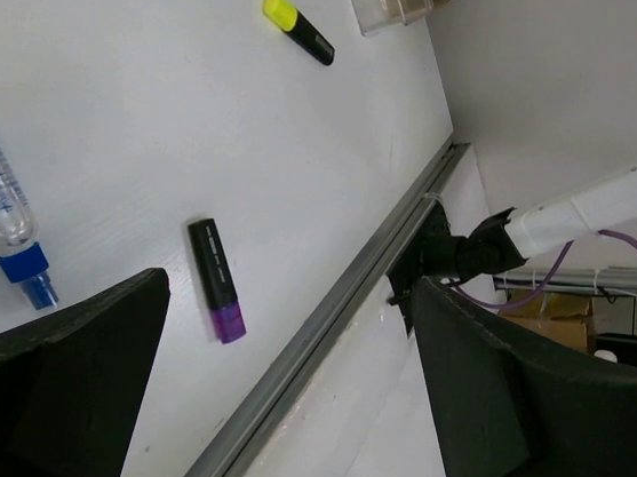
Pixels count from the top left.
In the real scene, the spot at [235, 225] and the spot at [304, 464] are separated by 26.1 cm, point to point.
Checking the spot at [605, 363] against the spot at [181, 310], the one with less depth is the spot at [605, 363].
Comparing how far the spot at [459, 114] and the spot at [156, 26] are from the camera, the nearer is the spot at [156, 26].
The spot at [244, 249] lies at roughly 40.9 cm from the camera.
Along the camera's viewing axis, the spot at [304, 464] is 46.5 cm out.
As far as I can tell, the spot at [235, 225] is 40.0 cm from the camera.
The distance separating the spot at [244, 249] and the spot at [459, 114] is roughly 58.9 cm.
